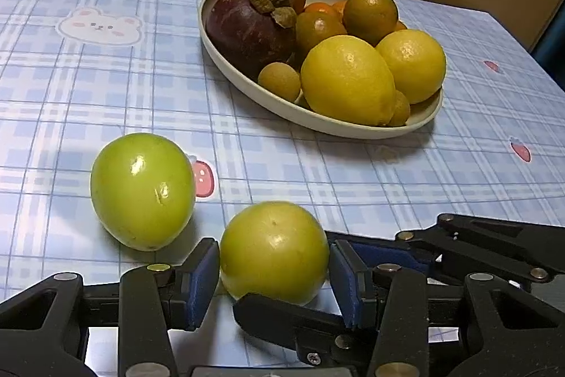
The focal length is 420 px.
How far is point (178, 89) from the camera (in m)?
0.258
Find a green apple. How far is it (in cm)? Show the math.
Position in the image: (143, 180)
Endpoints: (142, 133), (142, 250)
Size in the image = 250 - 133 = 117 px
True size ≈ 4.7 cm
Distance from the camera = focal length · true size / size in the image = 420 · 4.7 / 117 = 16.9 cm
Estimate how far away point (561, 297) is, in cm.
12.3
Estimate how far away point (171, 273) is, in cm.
10.5
